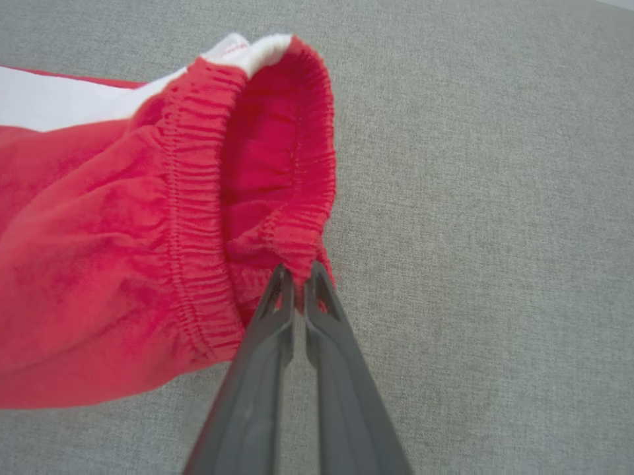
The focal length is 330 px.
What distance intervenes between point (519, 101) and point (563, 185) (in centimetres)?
6.2

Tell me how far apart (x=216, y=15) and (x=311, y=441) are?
0.25m

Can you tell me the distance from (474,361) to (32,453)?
0.654 ft

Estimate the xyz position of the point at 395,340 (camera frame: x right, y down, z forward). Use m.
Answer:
(0.036, 0.047, 0.150)

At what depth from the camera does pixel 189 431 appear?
13.4 cm

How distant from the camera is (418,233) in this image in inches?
6.51

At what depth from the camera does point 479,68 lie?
0.21 m

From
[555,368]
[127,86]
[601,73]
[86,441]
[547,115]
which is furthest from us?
[601,73]

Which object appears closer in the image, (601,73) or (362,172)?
(362,172)

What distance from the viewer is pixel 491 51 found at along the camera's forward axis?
0.730ft

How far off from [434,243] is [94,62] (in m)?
0.22

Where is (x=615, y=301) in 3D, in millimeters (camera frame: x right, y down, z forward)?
(157, 34, 167)

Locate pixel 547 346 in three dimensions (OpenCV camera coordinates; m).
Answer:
(0.112, 0.053, 0.156)

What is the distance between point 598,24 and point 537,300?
0.27 meters

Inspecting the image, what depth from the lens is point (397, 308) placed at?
0.15 m

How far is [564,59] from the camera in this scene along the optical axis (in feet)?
0.76

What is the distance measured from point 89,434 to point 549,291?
8.84 inches

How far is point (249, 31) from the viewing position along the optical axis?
20.3 cm

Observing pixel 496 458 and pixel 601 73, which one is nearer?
pixel 496 458

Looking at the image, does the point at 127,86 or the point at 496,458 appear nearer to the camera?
the point at 496,458

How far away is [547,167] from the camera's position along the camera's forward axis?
189mm

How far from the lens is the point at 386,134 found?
183 mm

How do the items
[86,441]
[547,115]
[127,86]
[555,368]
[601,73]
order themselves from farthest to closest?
[601,73] > [547,115] > [127,86] > [555,368] > [86,441]
